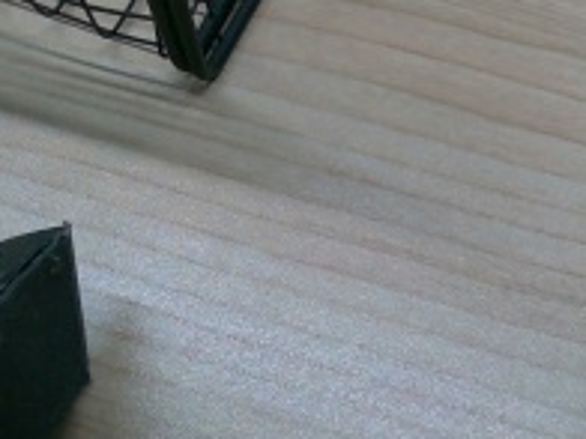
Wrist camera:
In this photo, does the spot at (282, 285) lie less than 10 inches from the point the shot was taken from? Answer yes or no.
yes
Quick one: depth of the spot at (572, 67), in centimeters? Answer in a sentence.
Looking through the camera, the spot at (572, 67) is about 11.5 centimeters away.
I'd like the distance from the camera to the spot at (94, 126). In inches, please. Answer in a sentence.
The spot at (94, 126) appears at a camera distance of 4.6 inches.
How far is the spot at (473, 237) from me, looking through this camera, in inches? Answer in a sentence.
Measured from the camera, the spot at (473, 237) is 4.1 inches away.
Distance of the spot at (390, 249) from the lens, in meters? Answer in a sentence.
The depth of the spot at (390, 249) is 0.103 meters.
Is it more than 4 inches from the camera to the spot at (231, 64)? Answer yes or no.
yes
